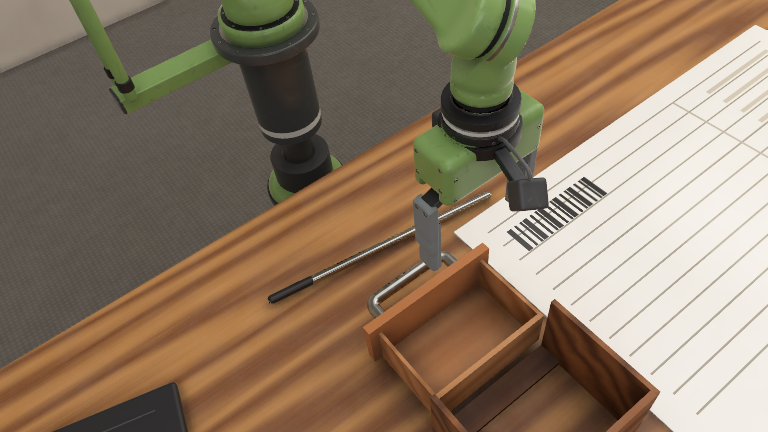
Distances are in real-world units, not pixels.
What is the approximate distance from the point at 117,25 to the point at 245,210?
51.41 inches

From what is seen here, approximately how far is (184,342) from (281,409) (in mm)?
170

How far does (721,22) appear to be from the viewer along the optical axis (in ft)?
3.782

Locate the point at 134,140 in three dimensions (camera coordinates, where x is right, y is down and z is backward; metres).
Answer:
(-0.889, -0.269, -2.234)

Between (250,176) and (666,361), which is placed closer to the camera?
(666,361)

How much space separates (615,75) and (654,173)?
23.5 cm

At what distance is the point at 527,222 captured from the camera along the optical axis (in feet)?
2.948

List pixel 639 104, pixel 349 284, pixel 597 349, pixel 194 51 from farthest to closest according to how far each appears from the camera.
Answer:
1. pixel 639 104
2. pixel 194 51
3. pixel 349 284
4. pixel 597 349

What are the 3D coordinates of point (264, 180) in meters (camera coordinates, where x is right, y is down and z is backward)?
(-0.392, -0.116, -2.055)

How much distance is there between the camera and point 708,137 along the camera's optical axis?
38.24 inches

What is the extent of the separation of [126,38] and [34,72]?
0.385 metres

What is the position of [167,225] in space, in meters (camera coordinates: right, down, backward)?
(-0.680, 0.030, -1.969)

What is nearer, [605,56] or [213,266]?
[213,266]

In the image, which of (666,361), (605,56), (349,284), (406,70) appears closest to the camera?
(666,361)

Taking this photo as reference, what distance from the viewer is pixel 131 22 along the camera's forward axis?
2.720m

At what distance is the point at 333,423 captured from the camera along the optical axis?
2.435 ft

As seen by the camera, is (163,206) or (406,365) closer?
(406,365)

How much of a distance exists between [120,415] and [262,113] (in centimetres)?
51.7

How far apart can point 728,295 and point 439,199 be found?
0.490 m

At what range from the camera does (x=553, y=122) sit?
3.371 feet

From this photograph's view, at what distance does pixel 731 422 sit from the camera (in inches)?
27.53

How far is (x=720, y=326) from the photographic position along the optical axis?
772 millimetres

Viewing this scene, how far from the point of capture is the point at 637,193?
3.000ft
